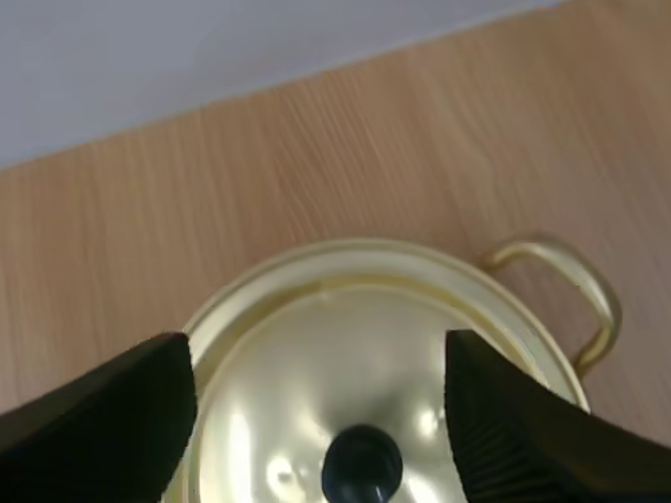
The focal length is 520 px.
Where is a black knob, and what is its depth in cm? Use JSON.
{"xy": [363, 470], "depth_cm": 16.0}
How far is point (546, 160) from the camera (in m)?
0.29
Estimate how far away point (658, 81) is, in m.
0.30
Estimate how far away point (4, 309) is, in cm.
28.1
